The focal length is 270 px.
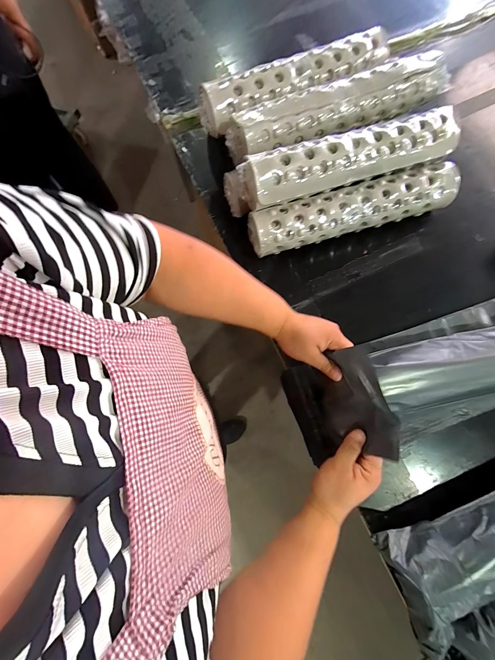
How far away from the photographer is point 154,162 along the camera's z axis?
178.0 centimetres

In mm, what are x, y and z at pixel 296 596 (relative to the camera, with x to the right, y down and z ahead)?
(53, 291, 297)

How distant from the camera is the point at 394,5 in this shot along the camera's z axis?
0.762 metres

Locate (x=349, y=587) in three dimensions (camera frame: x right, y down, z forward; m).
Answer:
(0.485, 1.227, 1.293)

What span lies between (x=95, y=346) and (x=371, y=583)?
1.716 m

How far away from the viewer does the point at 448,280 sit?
1.771ft

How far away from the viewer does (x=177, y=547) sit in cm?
21.5

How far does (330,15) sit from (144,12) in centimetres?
53.8

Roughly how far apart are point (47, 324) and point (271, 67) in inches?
25.22

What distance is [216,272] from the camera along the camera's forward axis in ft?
1.168

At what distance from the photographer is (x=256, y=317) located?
0.383 meters

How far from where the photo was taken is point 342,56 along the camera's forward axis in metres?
0.540

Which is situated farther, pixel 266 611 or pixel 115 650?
pixel 266 611

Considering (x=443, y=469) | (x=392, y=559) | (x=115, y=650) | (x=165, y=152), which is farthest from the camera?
(x=165, y=152)

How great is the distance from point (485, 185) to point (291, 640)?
87.3 centimetres

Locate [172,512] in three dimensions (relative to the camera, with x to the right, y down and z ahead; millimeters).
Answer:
(-61, 149, 221)

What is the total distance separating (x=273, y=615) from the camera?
11.33 inches

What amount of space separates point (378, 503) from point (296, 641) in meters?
0.246

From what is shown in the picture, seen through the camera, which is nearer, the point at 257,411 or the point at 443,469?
the point at 443,469

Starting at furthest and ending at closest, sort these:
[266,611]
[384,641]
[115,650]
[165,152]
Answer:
1. [165,152]
2. [384,641]
3. [266,611]
4. [115,650]

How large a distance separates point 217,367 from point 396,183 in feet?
3.553

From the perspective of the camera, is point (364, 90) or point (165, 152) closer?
point (364, 90)

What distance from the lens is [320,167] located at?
465mm
